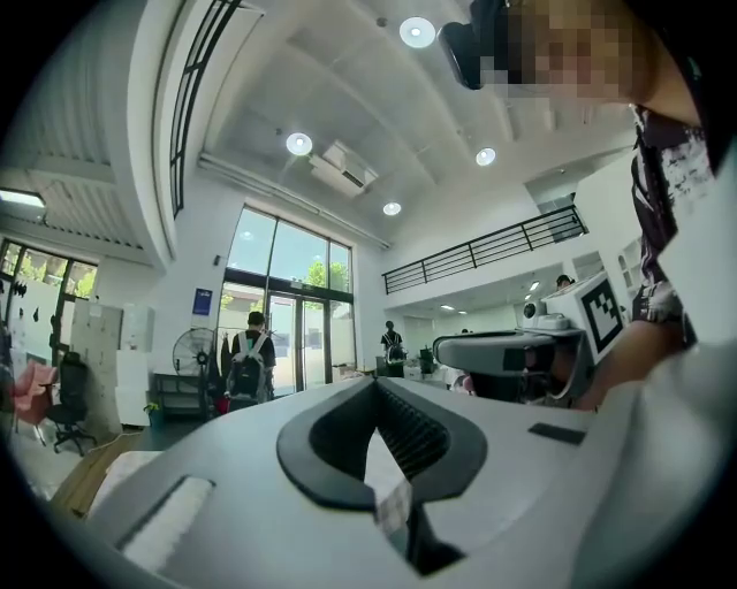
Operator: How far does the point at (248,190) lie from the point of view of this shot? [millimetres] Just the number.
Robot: 3396
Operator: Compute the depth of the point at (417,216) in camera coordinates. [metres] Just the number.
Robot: 5.625
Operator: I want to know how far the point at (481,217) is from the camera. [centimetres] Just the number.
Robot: 414.2
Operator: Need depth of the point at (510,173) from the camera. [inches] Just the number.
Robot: 140.6
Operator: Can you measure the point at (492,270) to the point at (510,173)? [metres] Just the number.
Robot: 3.121
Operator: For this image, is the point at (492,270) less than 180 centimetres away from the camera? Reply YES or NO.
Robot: NO.
